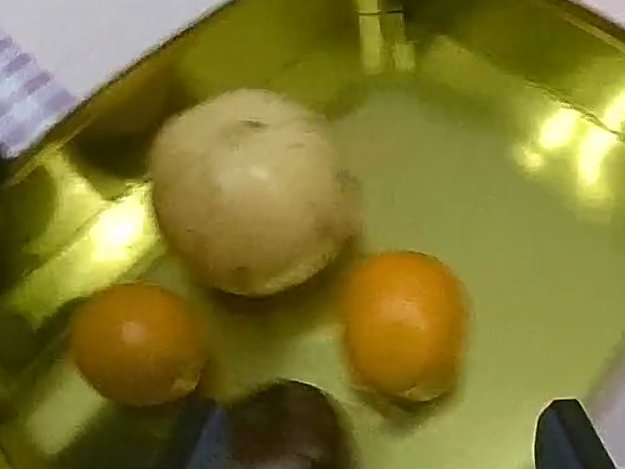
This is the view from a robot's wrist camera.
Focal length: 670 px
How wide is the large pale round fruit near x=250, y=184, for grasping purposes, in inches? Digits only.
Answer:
2.2
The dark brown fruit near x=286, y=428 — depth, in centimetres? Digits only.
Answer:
15.7
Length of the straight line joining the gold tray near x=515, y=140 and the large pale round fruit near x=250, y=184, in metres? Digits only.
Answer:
0.105
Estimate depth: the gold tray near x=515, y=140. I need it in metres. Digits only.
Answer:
0.238
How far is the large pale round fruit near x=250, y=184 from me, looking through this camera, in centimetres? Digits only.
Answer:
18.0
